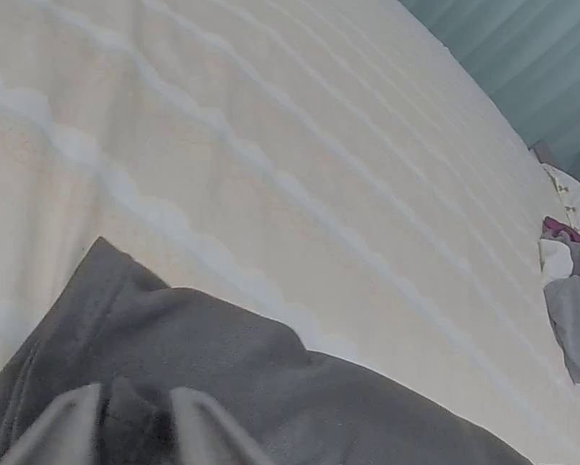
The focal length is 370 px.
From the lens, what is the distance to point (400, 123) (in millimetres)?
418

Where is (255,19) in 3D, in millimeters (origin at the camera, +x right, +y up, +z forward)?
(-20, 193, 317)

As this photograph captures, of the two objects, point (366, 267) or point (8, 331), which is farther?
point (366, 267)

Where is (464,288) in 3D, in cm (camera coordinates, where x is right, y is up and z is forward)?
(15.6, -4.9, 34.1)

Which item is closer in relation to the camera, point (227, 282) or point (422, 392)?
point (227, 282)

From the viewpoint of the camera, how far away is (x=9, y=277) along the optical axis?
0.330 ft

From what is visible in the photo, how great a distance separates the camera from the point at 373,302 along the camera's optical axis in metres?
0.24

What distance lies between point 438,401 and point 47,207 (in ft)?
0.85

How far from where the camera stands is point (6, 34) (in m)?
0.13

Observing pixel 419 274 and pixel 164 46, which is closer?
pixel 164 46

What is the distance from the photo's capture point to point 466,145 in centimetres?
59.6

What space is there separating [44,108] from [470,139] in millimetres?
661

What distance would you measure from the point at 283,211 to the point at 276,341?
8.5 cm

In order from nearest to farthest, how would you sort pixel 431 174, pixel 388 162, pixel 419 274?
pixel 419 274, pixel 388 162, pixel 431 174

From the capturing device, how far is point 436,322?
0.28 metres

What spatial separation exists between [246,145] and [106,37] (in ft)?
0.34

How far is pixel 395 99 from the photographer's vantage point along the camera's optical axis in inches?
17.81

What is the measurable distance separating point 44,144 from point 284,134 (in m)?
0.16

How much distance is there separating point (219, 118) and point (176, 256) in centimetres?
9.8

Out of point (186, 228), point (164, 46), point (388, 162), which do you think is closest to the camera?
point (186, 228)

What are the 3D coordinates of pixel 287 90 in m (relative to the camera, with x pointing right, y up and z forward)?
(0.002, 0.108, 0.284)

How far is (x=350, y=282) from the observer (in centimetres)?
22.9

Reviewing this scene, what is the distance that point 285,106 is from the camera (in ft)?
0.88
